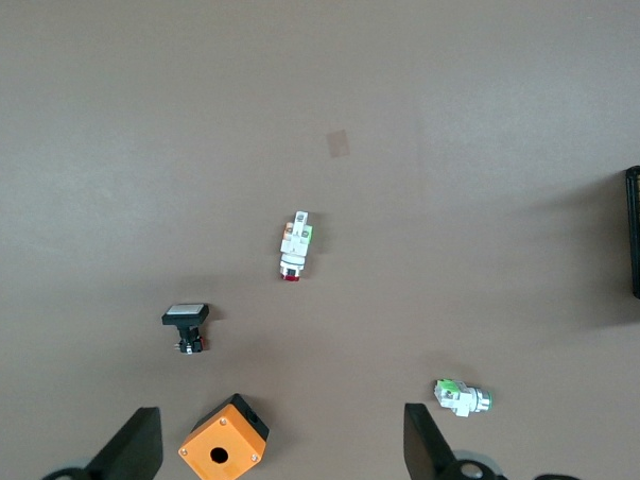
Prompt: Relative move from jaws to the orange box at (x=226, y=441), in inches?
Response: 3.6 inches to the left, 7.1 inches down and 12.1 inches forward to reach the orange box.

